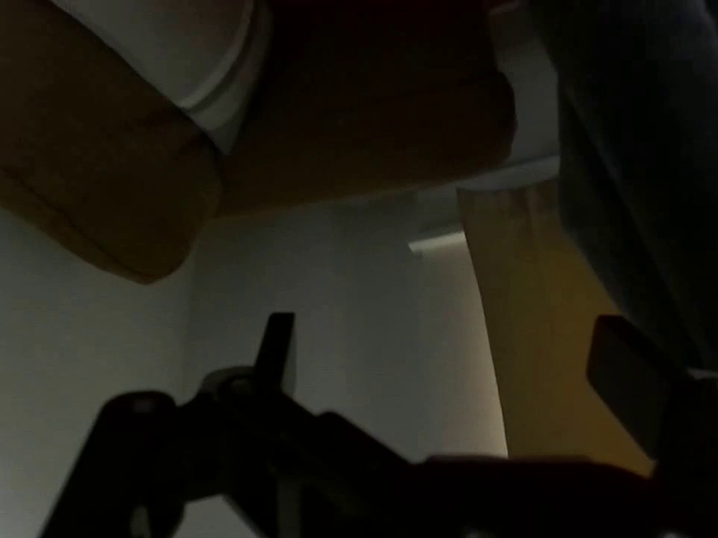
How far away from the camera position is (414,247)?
1.300m

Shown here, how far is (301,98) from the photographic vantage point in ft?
3.595

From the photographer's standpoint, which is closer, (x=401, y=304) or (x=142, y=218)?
(x=142, y=218)

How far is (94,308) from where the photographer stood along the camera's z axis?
1212mm

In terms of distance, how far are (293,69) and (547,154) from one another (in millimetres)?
570

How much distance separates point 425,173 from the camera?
1.096m

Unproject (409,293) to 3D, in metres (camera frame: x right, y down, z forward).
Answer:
(0.116, 0.056, 1.274)

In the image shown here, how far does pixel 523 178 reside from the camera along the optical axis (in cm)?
121.3

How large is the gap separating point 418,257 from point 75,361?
31.24 inches

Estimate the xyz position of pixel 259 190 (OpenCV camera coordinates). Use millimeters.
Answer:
(-206, -164, 1130)

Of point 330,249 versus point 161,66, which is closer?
point 161,66

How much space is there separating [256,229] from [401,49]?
0.702 m

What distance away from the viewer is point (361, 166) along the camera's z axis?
1.080 m

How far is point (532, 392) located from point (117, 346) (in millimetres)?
925

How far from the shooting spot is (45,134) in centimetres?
85.0

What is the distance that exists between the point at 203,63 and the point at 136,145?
18.6cm

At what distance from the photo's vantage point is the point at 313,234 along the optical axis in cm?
146.8

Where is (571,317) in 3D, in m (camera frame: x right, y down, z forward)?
(0.387, 0.090, 1.020)

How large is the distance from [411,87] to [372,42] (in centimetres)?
13.3

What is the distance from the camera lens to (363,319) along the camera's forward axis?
4.264 feet

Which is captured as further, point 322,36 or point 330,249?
point 330,249
